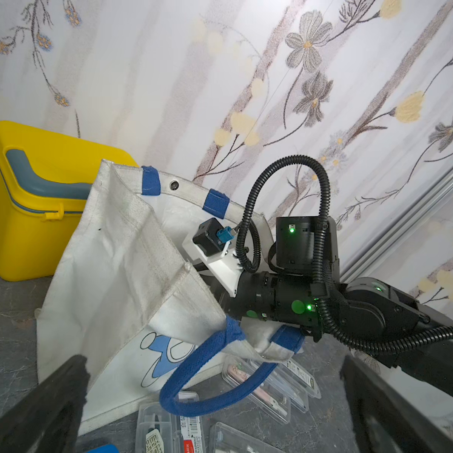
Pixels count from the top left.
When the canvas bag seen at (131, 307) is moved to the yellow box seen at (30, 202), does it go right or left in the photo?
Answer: left
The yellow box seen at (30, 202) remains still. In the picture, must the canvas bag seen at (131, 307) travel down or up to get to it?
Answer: up
